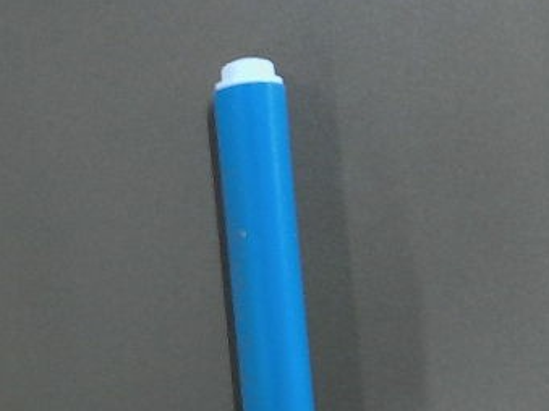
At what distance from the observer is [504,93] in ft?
0.578

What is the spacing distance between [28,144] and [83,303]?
39mm

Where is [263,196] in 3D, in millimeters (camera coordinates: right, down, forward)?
(-2, -2, 159)

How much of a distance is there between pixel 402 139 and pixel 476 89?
0.021m

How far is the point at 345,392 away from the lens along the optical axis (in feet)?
0.571

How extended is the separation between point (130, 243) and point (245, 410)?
0.148 feet

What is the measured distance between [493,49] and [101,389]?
0.391 ft

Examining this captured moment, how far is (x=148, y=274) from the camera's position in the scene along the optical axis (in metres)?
0.171

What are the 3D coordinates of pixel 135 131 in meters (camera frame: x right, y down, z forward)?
(-0.032, -0.017, 0.171)

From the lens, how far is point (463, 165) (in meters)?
0.176

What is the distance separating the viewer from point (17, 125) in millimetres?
169

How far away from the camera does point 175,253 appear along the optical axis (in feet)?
0.563

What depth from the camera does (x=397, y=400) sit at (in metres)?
0.175

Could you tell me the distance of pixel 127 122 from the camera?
17.0cm

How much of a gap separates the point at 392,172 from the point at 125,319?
7.0 centimetres

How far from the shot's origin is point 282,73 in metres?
0.173

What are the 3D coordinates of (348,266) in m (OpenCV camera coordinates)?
(0.017, 0.014, 0.174)

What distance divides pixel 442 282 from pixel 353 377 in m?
0.030
